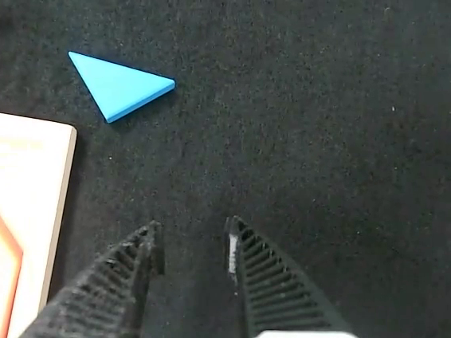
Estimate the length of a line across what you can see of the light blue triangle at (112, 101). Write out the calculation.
True span ≈ 2.6 cm
Edge pixels: (107, 122), (123, 66)
Span in pixels = √((123 − 107)² + (122 − 66)²) = 58 px
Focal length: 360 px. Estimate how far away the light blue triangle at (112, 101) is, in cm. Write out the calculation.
Distance = focal length × true span ÷ span in pixels = 360 × 2.6 ÷ 58 = 16.1 cm
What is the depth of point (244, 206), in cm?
16.2
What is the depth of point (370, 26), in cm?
17.7
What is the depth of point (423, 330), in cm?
16.1
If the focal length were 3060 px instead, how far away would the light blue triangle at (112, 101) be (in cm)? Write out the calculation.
Distance = focal length × true span ÷ span in pixels = 3060 × 2.6 ÷ 58 = 137.2 cm
